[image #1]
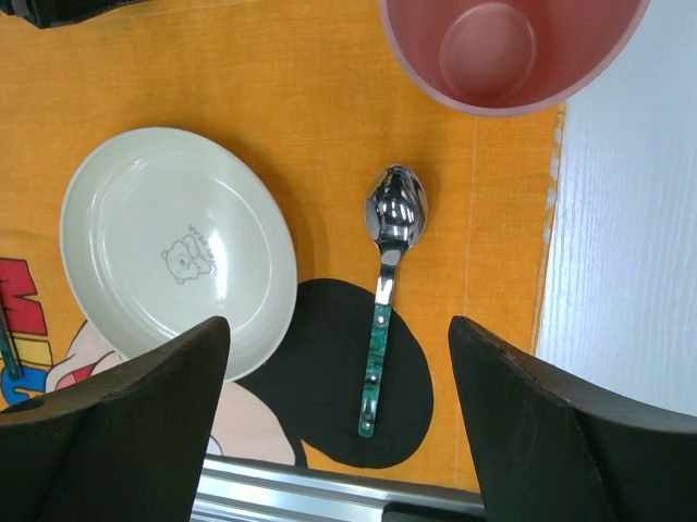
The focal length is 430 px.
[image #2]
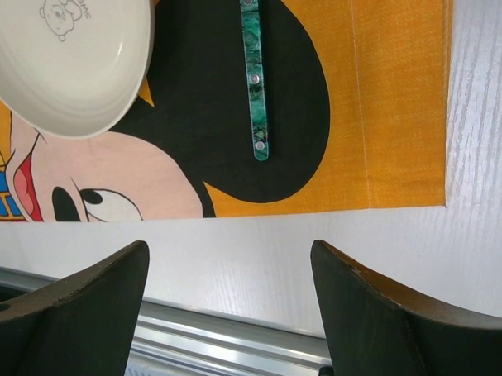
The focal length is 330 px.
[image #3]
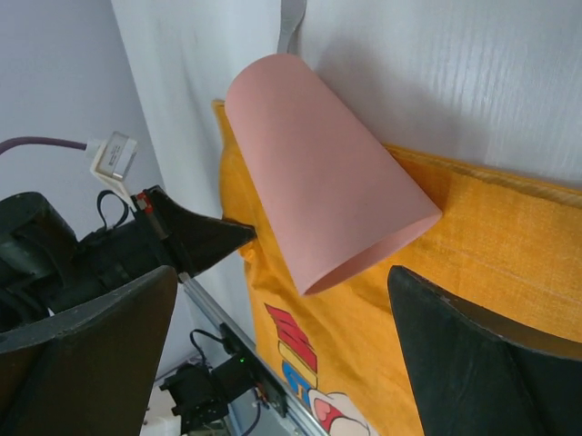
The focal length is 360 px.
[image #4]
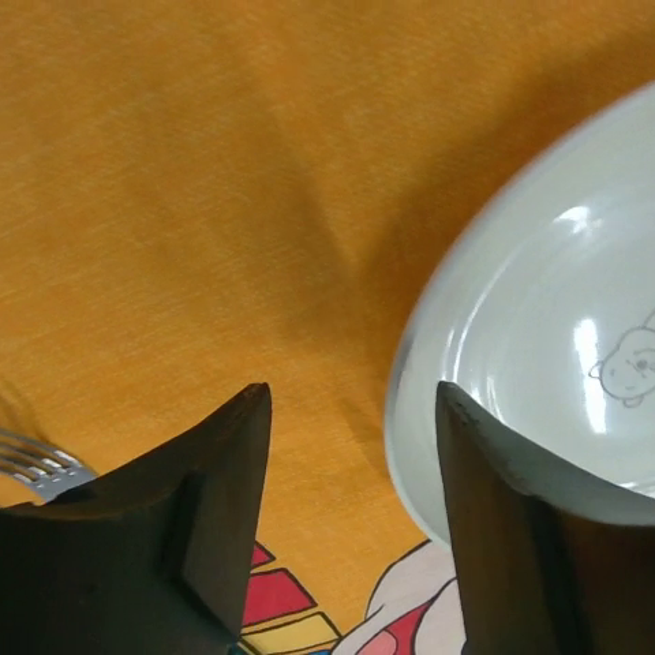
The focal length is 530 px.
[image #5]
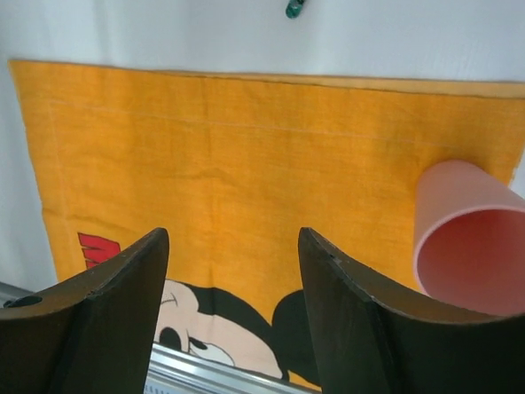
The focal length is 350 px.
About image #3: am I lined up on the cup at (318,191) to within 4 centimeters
yes

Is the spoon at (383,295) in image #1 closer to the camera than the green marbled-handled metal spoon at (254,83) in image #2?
no

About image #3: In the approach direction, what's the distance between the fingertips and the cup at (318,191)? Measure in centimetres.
4.0

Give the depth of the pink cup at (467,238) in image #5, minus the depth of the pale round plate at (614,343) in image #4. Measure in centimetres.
12.3

